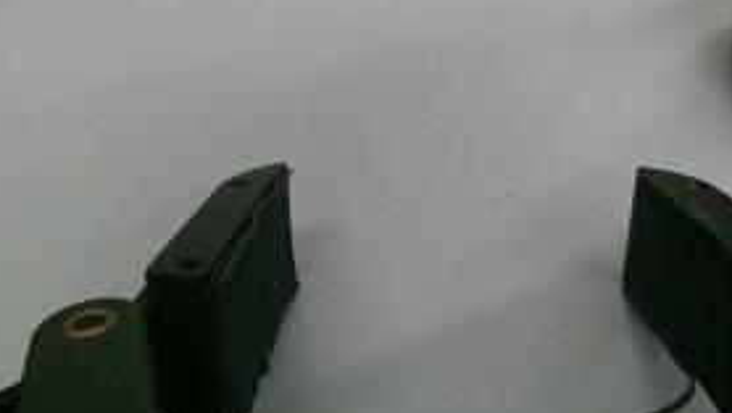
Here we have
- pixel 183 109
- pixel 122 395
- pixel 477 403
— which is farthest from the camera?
pixel 183 109

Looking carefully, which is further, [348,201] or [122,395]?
[348,201]

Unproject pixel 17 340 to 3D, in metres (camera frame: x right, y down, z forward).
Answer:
(-0.063, 0.024, 0.109)

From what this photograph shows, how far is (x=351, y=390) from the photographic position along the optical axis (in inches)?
3.96

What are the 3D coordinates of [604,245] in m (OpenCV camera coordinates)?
(0.046, 0.008, 0.108)

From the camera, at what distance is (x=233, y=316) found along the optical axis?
71 millimetres

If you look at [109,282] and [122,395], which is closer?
[122,395]

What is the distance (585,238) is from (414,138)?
40 mm

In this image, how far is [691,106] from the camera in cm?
12.0

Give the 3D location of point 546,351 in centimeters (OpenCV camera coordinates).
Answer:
(3.2, 2.6, 10.1)

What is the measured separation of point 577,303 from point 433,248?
0.029 metres

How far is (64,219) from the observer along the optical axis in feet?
0.390

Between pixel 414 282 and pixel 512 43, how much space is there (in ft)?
0.205

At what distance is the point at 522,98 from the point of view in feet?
0.405

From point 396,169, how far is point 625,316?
5.2cm

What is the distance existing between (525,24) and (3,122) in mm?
120

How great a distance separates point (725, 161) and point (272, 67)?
101mm

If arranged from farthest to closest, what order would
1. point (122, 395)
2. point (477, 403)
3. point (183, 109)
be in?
point (183, 109), point (477, 403), point (122, 395)

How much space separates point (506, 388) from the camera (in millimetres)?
99

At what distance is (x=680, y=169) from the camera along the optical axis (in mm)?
113

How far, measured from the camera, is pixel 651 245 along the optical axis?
3.24 inches

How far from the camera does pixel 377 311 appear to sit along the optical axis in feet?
0.348

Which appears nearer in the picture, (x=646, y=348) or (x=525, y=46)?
(x=646, y=348)
